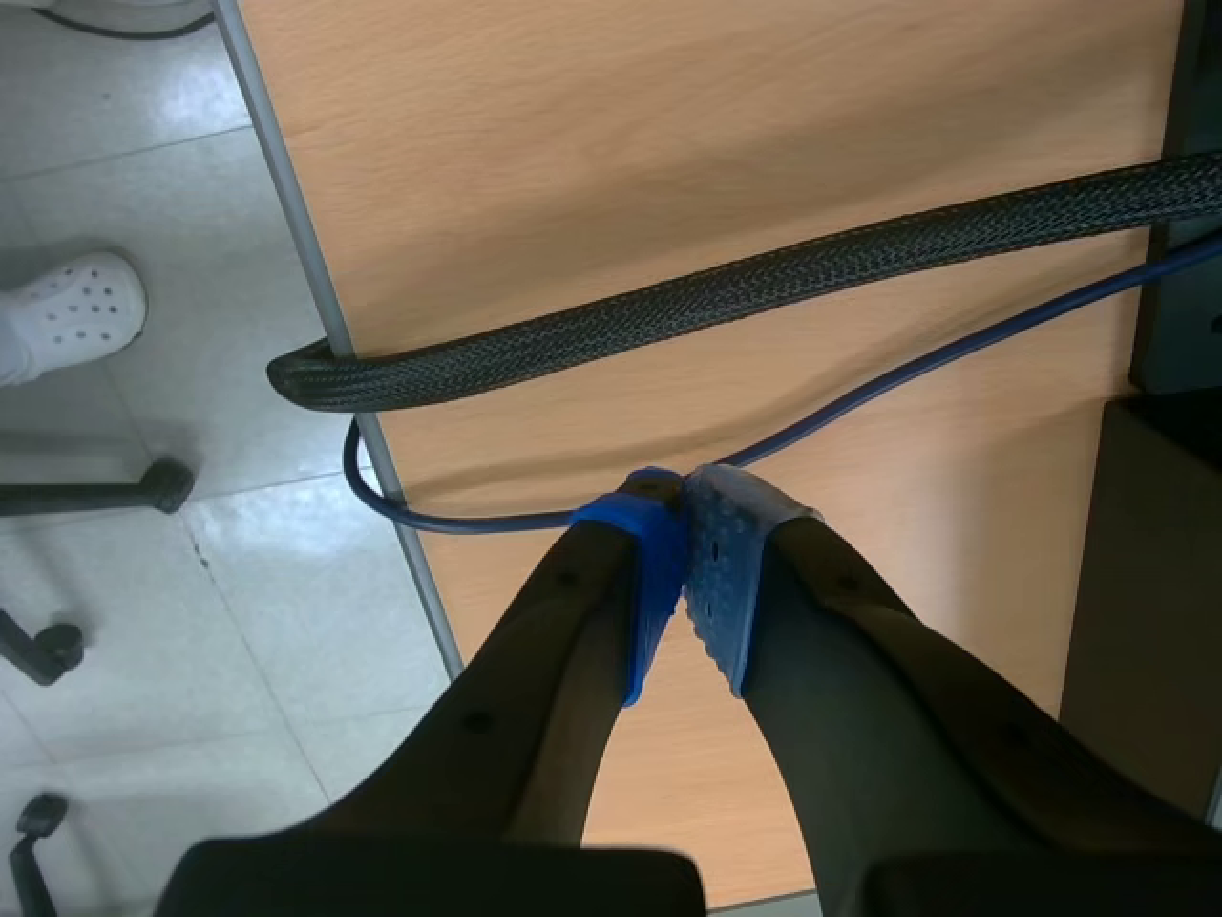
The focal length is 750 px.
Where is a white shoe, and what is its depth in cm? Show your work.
Position in the image: (83, 310)
Opposite edges: (53, 271), (83, 362)
Apparent span = √((83 - 53)² + (362 - 271)²) = 96 px
Actual span ≈ 11.3 cm
Distance = focal length · actual span / apparent span = 750 · 11.3 / 96 = 88.3 cm
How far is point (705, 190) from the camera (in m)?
0.208
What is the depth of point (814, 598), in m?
0.092
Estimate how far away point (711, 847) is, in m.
0.338
